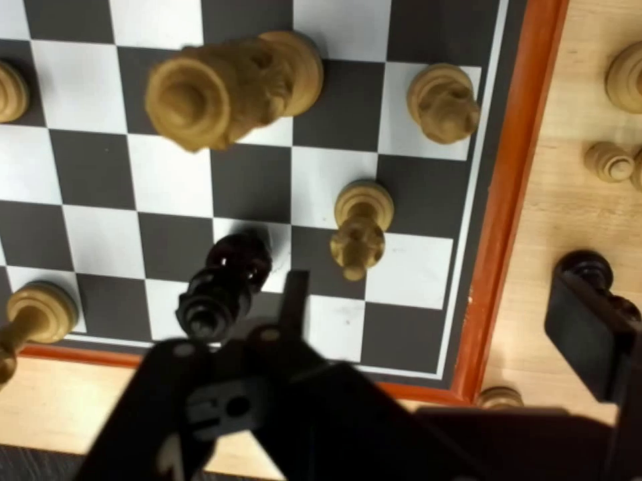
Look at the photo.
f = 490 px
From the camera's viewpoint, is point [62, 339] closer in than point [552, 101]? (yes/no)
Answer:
No
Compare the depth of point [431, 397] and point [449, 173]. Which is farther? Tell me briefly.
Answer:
Point [431, 397] is the farther one.
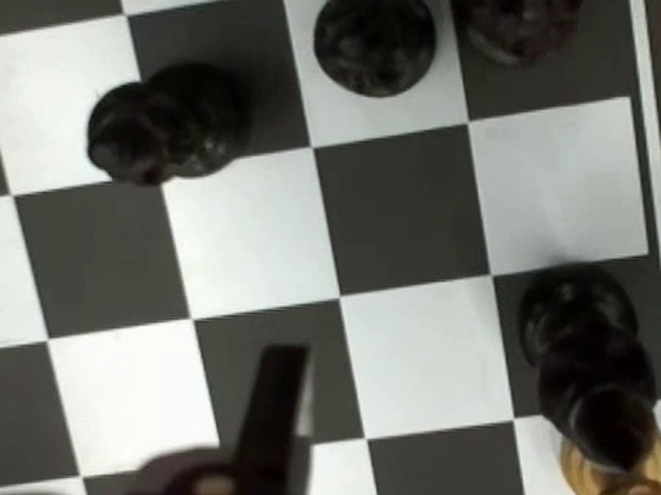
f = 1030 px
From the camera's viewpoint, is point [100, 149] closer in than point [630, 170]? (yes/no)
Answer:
Yes
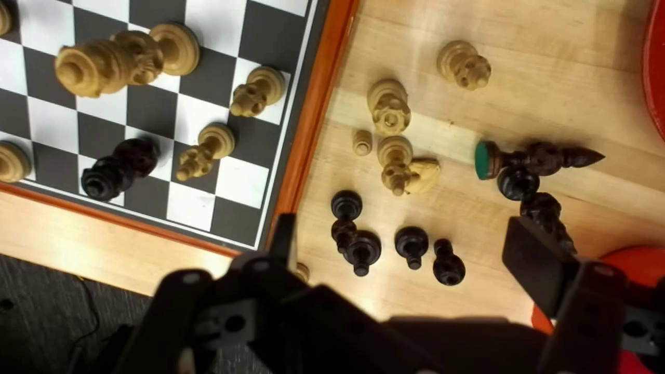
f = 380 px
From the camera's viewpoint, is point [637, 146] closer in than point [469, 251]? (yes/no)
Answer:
Yes
